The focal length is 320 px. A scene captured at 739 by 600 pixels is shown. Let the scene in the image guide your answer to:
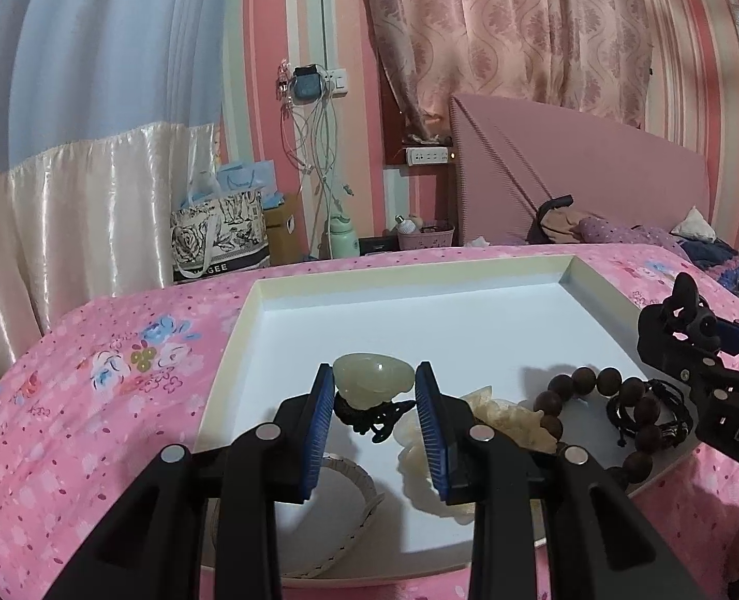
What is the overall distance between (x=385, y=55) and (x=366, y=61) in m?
0.071

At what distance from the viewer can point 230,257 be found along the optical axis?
2.151 feet

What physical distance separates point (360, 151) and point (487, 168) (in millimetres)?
426

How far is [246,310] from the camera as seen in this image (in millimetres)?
242

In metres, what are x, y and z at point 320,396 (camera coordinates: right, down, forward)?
(-0.015, 0.030, 0.096)

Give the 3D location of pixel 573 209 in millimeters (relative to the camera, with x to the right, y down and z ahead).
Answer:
(775, -342, 1002)

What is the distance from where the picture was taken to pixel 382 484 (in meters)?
0.146

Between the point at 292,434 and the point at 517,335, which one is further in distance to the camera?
the point at 517,335

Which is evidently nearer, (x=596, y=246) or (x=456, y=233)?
(x=596, y=246)

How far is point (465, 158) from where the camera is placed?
92.5 cm

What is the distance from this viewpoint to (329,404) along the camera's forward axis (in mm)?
106

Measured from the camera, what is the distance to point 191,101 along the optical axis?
28.50 inches

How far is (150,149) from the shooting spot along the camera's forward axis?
16.37 inches

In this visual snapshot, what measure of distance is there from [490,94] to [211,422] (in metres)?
1.231

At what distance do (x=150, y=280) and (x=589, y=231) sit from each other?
1.179 m

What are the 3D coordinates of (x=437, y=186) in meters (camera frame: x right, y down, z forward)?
(0.241, -0.405, 1.076)

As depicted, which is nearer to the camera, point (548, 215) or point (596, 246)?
point (596, 246)

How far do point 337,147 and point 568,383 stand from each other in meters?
1.006

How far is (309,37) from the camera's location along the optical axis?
76.1 centimetres

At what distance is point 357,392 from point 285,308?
0.628 ft

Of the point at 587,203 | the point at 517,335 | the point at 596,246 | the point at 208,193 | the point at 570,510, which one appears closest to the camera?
the point at 570,510

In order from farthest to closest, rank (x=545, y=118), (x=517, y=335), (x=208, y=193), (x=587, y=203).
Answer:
(x=587, y=203)
(x=545, y=118)
(x=208, y=193)
(x=517, y=335)

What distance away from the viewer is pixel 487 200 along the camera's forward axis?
0.981 metres
